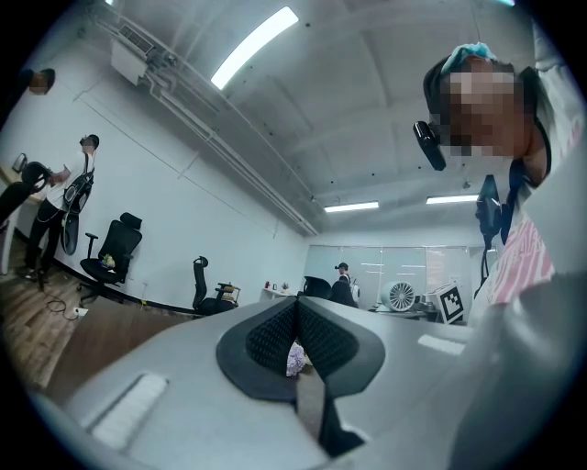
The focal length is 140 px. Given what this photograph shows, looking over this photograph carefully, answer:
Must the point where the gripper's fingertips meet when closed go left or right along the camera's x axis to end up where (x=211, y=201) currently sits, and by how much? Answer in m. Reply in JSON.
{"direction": "left", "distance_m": 1.553}

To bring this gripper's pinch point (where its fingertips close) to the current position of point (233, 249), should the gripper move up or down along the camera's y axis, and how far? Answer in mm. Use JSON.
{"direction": "down", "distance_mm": 338}

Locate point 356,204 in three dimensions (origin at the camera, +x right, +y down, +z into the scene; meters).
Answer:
(1.321, -0.555, 2.818)

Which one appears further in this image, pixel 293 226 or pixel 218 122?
pixel 293 226

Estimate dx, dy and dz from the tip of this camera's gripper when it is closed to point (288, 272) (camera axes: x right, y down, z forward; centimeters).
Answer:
(-20.5, 119.7, 386.3)

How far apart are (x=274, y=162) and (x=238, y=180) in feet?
3.404

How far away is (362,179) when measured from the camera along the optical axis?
125.18 inches

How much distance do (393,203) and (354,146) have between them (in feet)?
6.809

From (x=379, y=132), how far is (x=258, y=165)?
2.652m

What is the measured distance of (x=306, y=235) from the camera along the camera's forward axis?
4827mm

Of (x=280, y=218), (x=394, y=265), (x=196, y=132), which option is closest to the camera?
(x=196, y=132)

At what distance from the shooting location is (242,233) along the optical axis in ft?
9.284

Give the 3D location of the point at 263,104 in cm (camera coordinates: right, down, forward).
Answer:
(-57.8, -231.3, 198.6)

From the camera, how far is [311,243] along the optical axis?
4546mm

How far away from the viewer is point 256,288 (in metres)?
3.017

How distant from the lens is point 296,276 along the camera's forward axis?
14.029 ft

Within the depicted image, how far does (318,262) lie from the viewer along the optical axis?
4.079m

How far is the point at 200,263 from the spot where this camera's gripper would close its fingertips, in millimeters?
2212

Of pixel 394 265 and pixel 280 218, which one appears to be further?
pixel 280 218

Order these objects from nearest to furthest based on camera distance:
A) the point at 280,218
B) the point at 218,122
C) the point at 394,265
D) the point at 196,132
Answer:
the point at 196,132 → the point at 218,122 → the point at 394,265 → the point at 280,218

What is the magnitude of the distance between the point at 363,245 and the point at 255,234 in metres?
2.823

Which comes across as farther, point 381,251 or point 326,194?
point 326,194

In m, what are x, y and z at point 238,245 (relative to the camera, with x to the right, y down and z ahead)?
(-1.181, 0.324, 2.726)

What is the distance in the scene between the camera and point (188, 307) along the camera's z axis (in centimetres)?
181.9

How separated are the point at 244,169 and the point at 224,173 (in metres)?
0.493

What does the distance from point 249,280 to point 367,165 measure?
3717 millimetres

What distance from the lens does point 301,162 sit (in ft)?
10.626
